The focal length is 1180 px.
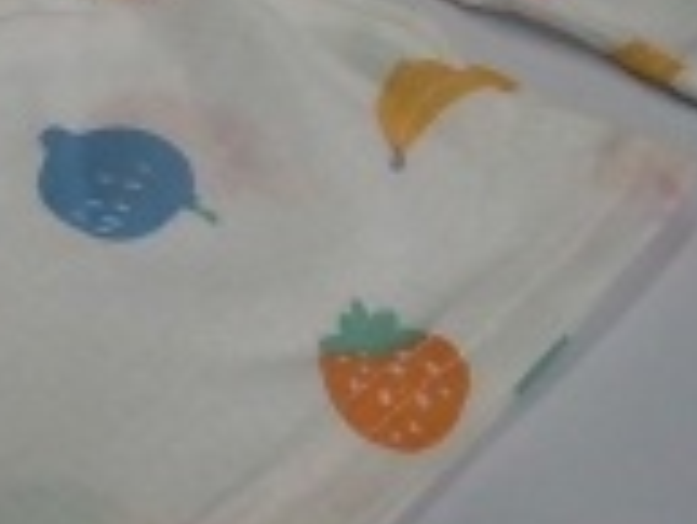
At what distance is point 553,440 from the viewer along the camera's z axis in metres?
0.197

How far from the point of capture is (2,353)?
17.4cm

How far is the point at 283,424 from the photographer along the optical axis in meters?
0.180

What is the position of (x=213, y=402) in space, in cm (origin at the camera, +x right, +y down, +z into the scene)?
(-2.1, 2.1, 18.0)

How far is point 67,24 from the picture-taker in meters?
0.230

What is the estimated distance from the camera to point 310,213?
0.703 ft

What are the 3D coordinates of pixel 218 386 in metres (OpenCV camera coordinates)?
(-0.020, 0.019, 0.182)

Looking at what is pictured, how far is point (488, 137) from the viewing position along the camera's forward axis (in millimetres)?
239

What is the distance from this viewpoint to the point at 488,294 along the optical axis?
210mm

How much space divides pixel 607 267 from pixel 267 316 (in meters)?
0.064

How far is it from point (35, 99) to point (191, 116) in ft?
0.099

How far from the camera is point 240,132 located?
8.83 inches

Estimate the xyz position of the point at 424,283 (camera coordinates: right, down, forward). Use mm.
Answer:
(12, 4, 209)

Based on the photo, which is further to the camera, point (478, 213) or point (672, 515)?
point (478, 213)

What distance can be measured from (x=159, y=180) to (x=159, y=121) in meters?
0.016

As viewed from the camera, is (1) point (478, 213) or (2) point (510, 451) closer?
(2) point (510, 451)

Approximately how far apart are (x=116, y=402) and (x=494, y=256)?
3.03 inches

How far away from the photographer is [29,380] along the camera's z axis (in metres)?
0.172

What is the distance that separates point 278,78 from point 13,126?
55 millimetres

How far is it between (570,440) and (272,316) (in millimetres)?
50
